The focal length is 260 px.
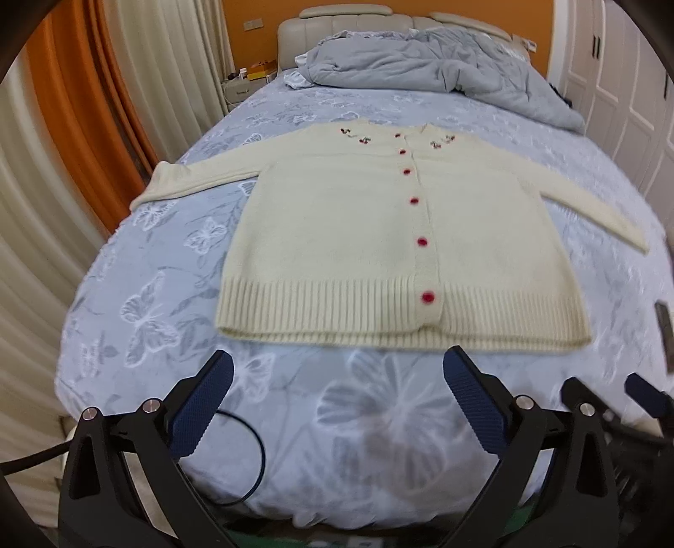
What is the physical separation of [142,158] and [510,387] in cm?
145.7

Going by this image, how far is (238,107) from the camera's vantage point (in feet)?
2.620

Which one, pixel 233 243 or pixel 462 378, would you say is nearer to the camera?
pixel 462 378

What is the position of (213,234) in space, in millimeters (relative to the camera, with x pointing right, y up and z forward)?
(-184, 61, 356)

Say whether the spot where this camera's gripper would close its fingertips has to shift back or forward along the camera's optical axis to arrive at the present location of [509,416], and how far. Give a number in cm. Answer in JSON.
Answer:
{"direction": "back", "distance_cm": 7.2}

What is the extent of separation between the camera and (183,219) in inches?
15.21

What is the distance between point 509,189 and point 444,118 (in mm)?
366

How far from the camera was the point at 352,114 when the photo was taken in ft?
2.048

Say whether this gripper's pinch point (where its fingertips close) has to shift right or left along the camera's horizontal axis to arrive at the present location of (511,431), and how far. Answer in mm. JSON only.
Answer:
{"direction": "right", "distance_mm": 54}

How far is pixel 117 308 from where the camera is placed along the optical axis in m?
0.288

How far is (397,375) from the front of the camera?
0.227 m

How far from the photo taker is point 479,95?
763mm

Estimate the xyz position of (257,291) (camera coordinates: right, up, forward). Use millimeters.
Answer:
(-90, -18, 286)

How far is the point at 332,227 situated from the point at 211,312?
190 mm

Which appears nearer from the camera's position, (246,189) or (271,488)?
(271,488)

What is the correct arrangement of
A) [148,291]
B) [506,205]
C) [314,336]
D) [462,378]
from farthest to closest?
1. [506,205]
2. [148,291]
3. [314,336]
4. [462,378]

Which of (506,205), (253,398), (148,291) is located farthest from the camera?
(506,205)

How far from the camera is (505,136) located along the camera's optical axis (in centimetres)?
55.6

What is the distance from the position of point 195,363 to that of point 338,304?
0.567 feet

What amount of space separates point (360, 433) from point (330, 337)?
0.329 ft

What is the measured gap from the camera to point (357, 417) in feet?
0.681

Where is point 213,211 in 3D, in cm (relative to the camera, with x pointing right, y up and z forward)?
(-20.6, 10.5, 39.1)

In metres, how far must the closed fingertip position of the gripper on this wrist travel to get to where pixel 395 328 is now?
0.132

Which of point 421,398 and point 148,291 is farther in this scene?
point 148,291

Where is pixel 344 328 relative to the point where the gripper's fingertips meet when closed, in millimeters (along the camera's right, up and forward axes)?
(8, -19, 130)

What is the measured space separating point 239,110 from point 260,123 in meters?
0.245

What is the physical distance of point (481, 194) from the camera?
37.6 centimetres
